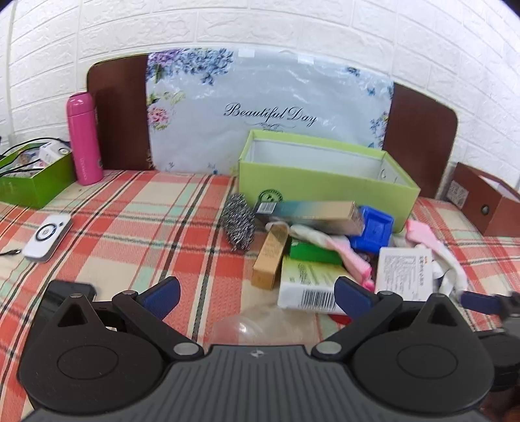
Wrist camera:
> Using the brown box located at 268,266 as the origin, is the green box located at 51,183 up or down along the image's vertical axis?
up
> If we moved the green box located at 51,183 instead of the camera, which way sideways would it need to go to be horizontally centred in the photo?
right
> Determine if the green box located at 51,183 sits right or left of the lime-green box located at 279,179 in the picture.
left
